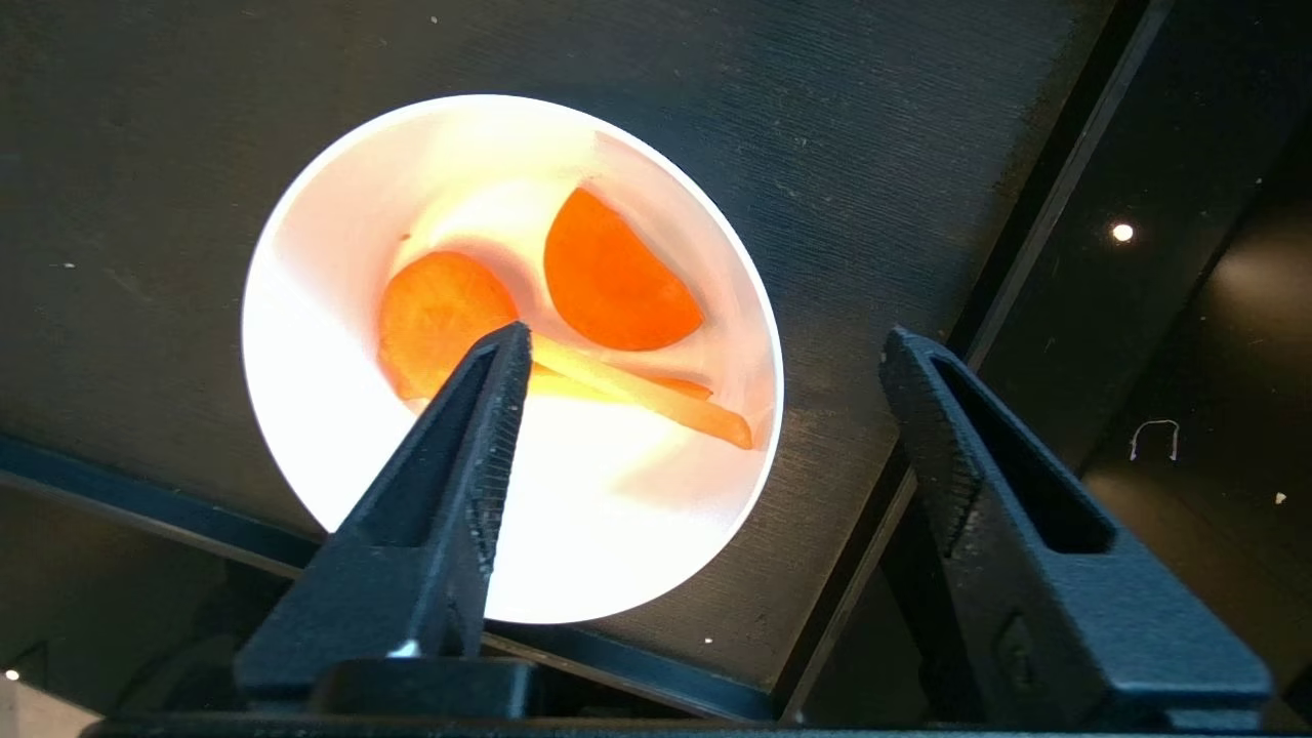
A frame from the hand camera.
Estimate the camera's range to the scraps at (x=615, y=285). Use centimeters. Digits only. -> 17.9
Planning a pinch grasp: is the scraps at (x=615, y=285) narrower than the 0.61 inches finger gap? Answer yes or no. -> no
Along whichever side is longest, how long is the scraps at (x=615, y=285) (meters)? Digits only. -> 0.044
